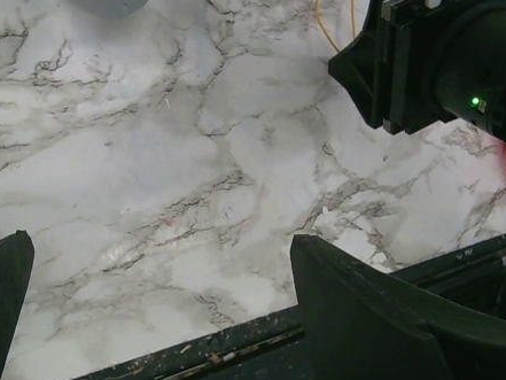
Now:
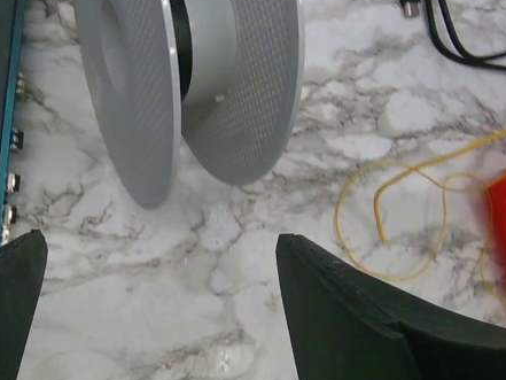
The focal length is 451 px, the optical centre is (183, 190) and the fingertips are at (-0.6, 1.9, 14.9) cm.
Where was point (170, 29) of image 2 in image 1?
out of view
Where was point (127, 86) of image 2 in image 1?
out of view
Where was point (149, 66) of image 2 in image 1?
out of view
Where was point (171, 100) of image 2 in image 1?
out of view
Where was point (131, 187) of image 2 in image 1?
[91, 18]
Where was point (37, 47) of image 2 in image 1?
out of view
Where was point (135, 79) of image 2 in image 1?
out of view
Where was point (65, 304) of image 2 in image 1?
[38, 172]
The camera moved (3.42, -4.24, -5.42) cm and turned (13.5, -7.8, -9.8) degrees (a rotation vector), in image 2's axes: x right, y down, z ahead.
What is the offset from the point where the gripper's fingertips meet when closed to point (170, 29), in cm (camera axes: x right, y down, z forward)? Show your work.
Same point in image 1: out of view, so can't triangulate
Depth by eye ~ 17.6 cm
Right of the camera = (x - centre x) * depth / focal length = (170 - 183) * 17.6 / 451 = -0.5 cm
Down from the camera = (y - centre y) * depth / focal length = (29 - 190) * 17.6 / 451 = -6.3 cm
From the fingertips = (right, down, depth) - fingertips = (-0.5, -6.3, 17.6) - (-0.6, 1.9, 14.9) = (0.1, -8.2, 2.7) cm
Between the fingers? no
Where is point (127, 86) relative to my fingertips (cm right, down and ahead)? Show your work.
Same point in image 1: out of view, so can't triangulate
Depth by eye ~ 24.9 cm
Right of the camera = (x - centre x) * depth / focal length = (127 - 183) * 24.9 / 451 = -3.1 cm
Down from the camera = (y - centre y) * depth / focal length = (86 - 190) * 24.9 / 451 = -5.7 cm
From the fingertips = (right, down, depth) - fingertips = (-3.1, -5.7, 24.9) - (-0.6, 1.9, 14.9) = (-2.5, -7.6, 10.0) cm
Between the fingers? no
